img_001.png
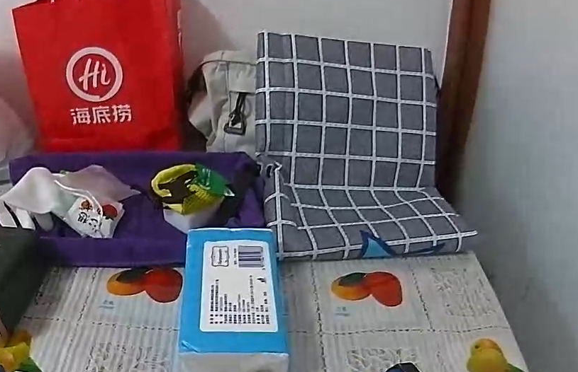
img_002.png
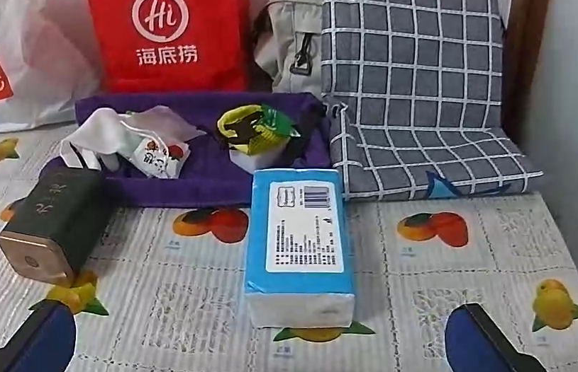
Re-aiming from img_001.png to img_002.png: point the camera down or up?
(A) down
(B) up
(A) down
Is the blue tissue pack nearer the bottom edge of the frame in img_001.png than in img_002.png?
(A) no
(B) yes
(B) yes
